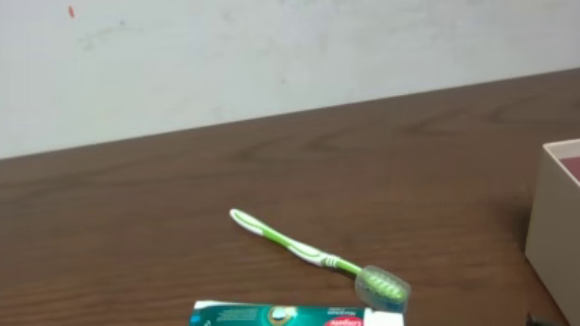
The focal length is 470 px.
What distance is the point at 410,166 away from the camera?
1.539 feet

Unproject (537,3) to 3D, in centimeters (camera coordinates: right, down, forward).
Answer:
(30.1, -19.4, 57.8)

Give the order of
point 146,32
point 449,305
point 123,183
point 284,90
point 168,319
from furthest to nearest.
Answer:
point 284,90, point 146,32, point 123,183, point 168,319, point 449,305

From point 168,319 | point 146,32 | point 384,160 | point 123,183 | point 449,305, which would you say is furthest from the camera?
point 146,32

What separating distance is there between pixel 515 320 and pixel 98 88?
52.0 centimetres

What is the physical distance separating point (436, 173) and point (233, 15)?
0.297m

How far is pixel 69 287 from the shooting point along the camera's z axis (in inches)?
14.79

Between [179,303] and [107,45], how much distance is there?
355mm

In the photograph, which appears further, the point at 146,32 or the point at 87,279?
the point at 146,32

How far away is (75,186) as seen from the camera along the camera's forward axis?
1.728 feet

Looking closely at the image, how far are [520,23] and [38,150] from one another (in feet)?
2.109

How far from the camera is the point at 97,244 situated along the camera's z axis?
425 mm

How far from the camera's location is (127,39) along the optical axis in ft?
1.842

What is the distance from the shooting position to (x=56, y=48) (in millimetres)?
560

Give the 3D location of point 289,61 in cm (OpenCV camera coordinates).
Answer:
(-0.1, -12.6, 58.9)

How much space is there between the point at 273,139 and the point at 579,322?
36.9 centimetres

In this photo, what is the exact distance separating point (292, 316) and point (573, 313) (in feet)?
0.557

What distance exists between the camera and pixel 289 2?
21.84 inches

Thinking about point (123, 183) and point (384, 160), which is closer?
point (384, 160)

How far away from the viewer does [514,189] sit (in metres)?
0.412

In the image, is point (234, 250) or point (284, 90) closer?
point (234, 250)

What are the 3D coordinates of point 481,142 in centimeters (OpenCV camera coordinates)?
(20.0, -2.2, 49.3)

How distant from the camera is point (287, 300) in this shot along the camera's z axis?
0.333 metres
